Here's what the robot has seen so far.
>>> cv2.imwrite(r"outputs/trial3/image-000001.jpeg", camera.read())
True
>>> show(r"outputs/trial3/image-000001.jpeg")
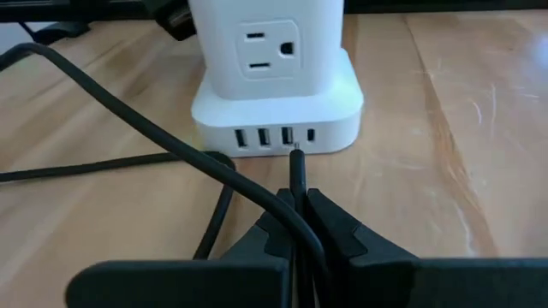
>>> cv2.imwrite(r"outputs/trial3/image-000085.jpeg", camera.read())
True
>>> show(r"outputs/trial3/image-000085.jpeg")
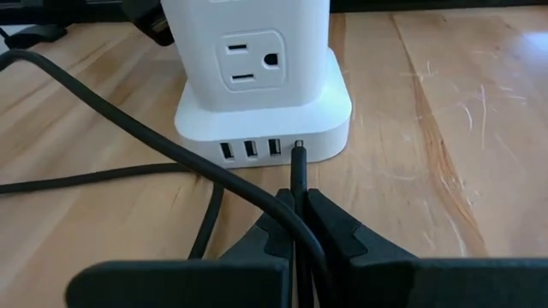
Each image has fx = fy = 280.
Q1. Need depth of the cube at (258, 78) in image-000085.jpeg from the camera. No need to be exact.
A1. About 115 millimeters

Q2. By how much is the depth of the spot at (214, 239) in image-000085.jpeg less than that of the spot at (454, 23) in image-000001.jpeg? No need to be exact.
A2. 131 millimeters

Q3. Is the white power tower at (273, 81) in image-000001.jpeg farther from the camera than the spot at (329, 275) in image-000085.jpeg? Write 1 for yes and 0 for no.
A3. 1

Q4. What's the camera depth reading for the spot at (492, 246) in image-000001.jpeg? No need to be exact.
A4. About 97 millimeters

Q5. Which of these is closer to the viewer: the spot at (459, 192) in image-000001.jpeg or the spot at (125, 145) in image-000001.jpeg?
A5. The spot at (459, 192) in image-000001.jpeg

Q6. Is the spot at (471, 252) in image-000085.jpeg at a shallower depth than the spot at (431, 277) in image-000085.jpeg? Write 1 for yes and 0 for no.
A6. 0

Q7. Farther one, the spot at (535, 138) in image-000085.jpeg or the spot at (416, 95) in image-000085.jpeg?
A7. The spot at (416, 95) in image-000085.jpeg

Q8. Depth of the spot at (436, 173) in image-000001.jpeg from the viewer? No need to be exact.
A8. About 123 millimeters

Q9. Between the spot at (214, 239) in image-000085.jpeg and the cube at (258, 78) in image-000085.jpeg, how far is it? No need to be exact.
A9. About 67 millimeters

